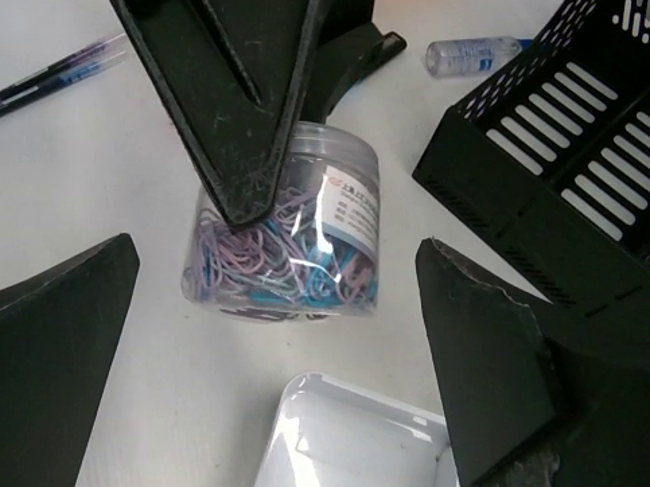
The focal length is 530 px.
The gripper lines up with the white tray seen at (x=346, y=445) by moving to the right.
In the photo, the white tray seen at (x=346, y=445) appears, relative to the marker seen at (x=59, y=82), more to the right.
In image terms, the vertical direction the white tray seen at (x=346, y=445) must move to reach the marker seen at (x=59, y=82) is up.
